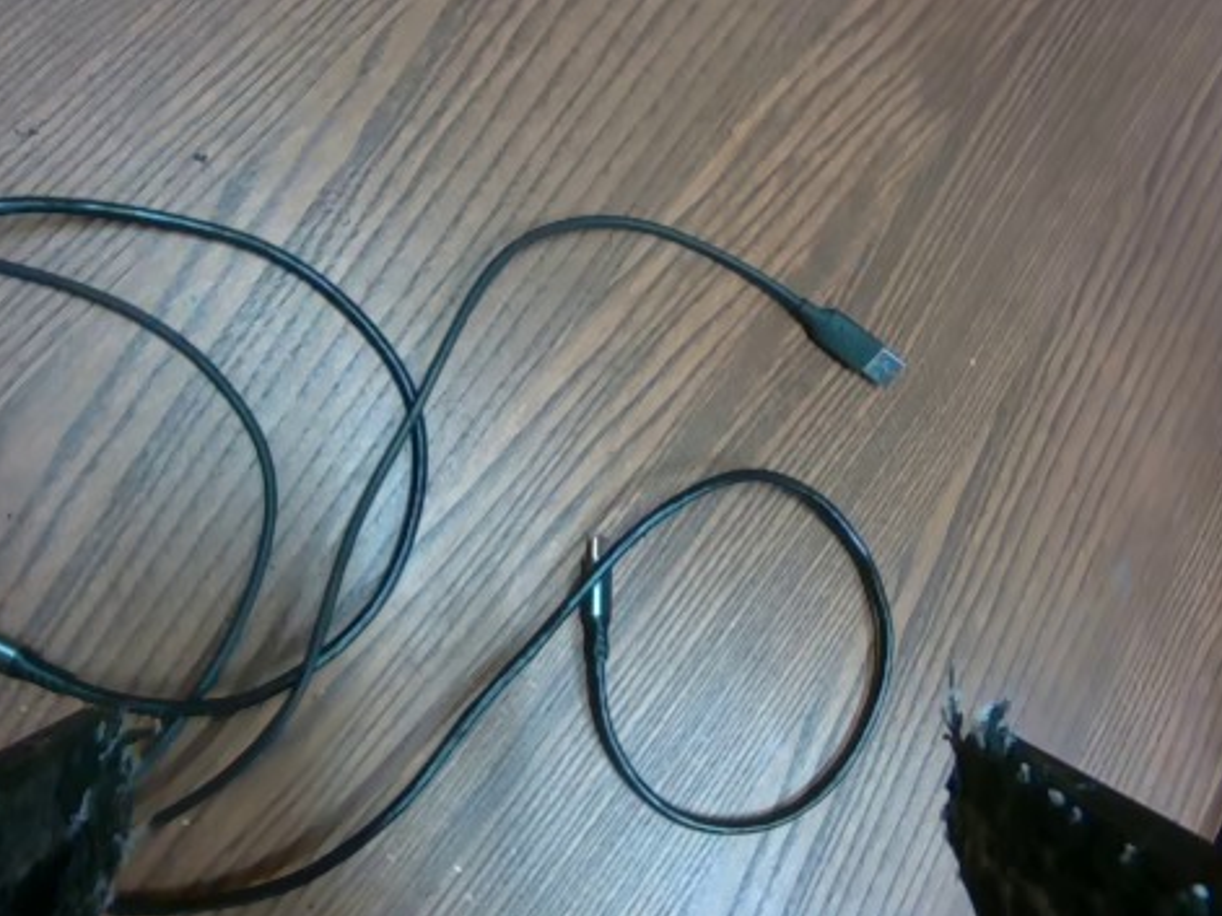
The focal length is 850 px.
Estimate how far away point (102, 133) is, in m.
0.27
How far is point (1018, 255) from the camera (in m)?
0.37
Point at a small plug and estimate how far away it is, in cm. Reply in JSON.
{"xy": [841, 336], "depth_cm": 33.1}
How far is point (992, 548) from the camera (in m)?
0.35
